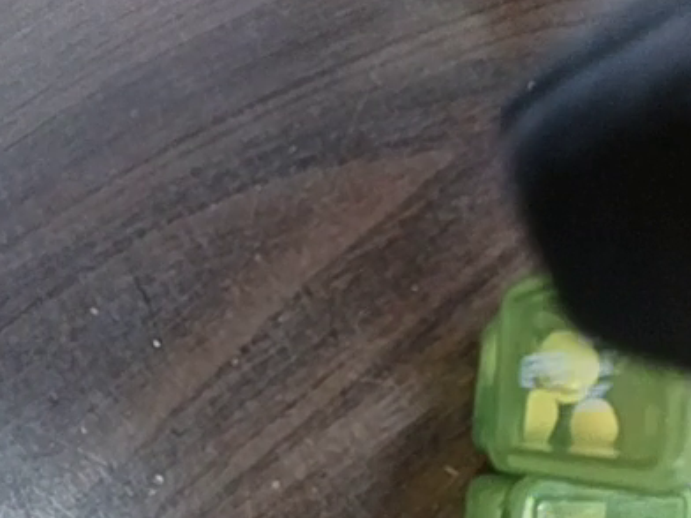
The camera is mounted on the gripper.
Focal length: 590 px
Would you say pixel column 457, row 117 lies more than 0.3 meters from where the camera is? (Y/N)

N.

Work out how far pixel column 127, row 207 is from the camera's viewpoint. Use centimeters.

11.9 centimeters.

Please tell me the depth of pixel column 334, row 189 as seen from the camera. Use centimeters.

12.2 centimeters.

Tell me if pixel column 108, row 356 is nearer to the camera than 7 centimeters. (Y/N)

N.

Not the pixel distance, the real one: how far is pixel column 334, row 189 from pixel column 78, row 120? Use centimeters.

6.1 centimeters.

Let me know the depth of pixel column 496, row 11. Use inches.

5.4 inches.

